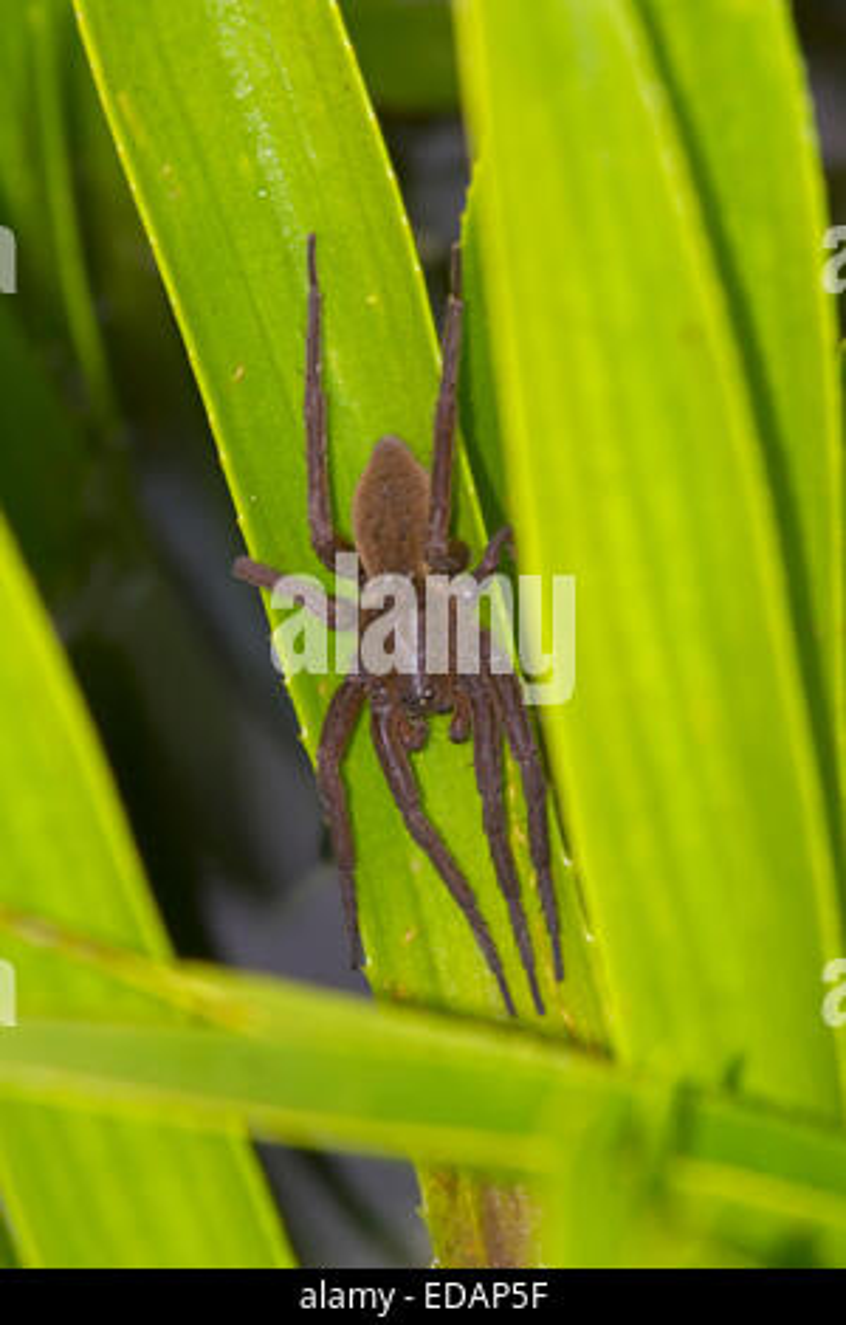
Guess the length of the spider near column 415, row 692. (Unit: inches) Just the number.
2
